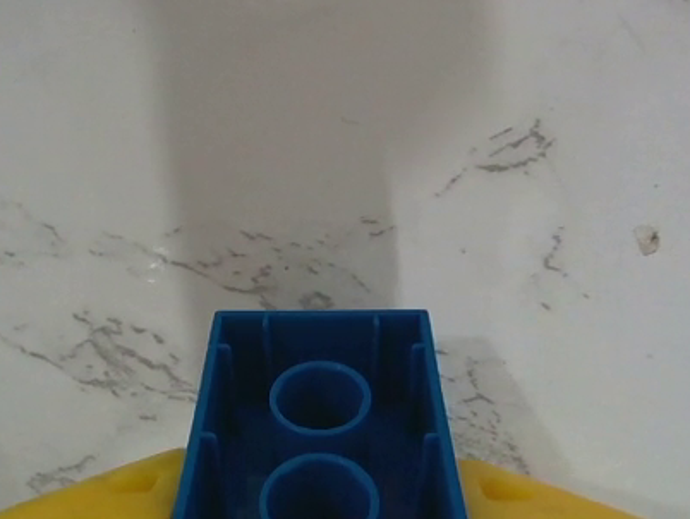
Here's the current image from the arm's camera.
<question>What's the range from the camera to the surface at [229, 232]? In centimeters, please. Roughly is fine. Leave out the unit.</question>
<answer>13</answer>
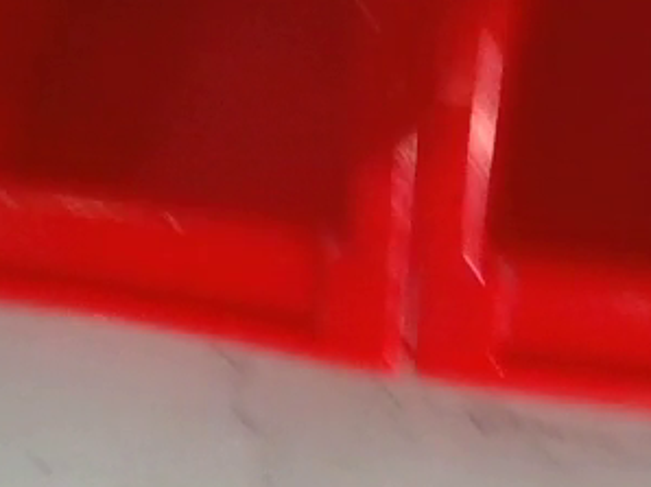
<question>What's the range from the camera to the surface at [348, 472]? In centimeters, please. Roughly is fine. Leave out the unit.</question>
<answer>18</answer>
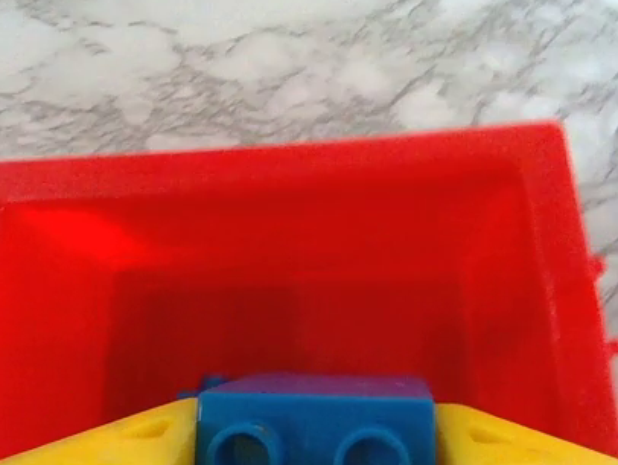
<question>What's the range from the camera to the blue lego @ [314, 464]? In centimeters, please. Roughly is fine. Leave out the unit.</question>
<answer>8</answer>
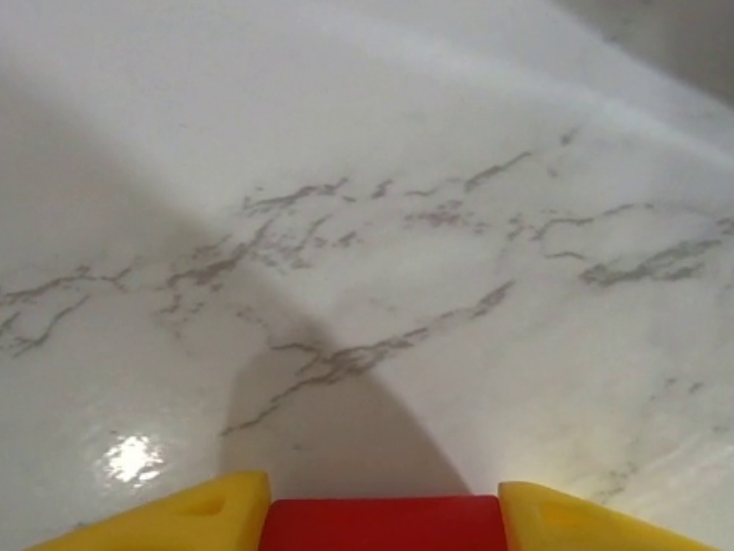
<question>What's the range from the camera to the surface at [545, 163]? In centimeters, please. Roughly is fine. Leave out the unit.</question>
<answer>9</answer>
